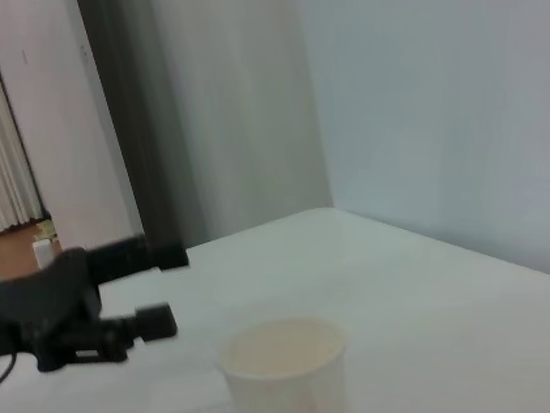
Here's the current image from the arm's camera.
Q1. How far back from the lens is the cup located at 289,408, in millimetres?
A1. Approx. 399 millimetres.

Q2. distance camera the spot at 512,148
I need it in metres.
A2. Approx. 0.626 metres.

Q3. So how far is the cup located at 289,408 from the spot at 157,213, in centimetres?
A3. Approx. 150.7 centimetres.

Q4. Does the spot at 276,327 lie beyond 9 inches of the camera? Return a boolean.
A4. True

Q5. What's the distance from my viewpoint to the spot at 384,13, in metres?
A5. Approx. 0.713 metres.

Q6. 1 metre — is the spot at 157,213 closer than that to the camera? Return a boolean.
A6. False

